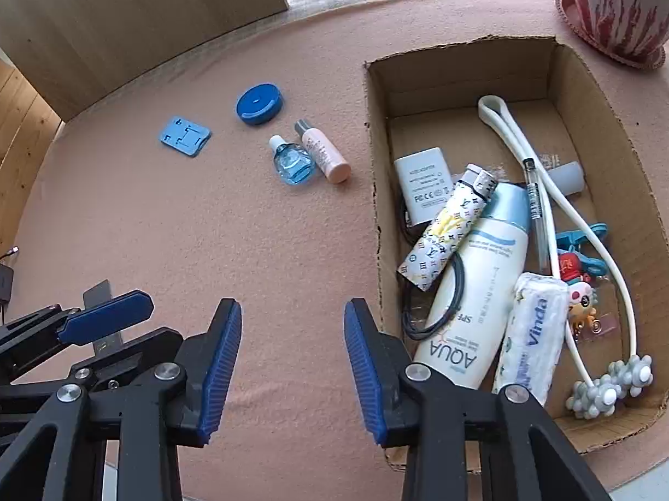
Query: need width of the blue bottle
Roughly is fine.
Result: 0.03 meters.
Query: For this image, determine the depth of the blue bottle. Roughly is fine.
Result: 0.27 meters.
